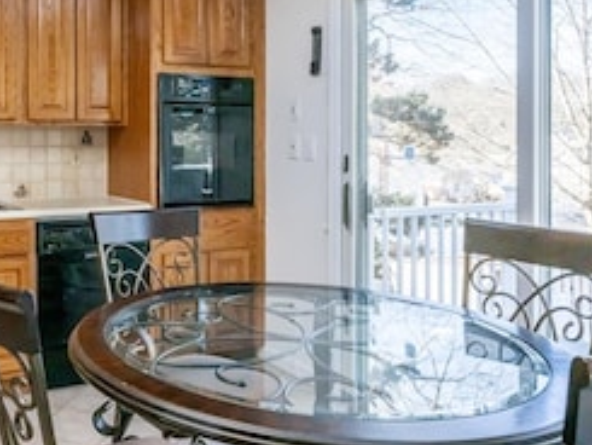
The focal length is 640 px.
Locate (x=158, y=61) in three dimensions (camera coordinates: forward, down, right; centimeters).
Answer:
(323, -84, -72)

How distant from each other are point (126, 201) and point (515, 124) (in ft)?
6.13

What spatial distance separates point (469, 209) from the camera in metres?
2.91

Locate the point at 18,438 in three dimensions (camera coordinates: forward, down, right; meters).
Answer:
(1.23, 0.43, -0.55)

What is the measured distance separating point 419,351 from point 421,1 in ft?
6.06

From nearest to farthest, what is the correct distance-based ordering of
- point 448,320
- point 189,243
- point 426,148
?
point 448,320, point 189,243, point 426,148

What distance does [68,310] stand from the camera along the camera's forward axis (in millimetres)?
3014

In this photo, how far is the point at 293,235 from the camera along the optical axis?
139 inches

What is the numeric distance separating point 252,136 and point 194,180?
427mm

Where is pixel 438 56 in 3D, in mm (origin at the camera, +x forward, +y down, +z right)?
(2903, -708, 555)

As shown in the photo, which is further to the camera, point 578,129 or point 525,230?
point 578,129

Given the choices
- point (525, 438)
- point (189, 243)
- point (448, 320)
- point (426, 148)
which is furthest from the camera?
point (426, 148)

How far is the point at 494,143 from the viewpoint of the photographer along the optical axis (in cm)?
275

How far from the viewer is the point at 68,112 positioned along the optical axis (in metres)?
3.23

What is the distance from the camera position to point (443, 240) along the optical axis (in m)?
3.13

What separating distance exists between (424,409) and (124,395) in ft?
1.72

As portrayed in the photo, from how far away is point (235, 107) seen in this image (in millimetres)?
3540

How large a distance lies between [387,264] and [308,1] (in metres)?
1.36

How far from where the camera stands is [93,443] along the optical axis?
8.50ft

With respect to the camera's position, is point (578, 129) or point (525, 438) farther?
point (578, 129)

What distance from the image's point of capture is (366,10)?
10.4 feet

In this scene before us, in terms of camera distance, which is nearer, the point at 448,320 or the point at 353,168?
the point at 448,320

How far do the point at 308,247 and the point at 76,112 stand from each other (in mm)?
1405
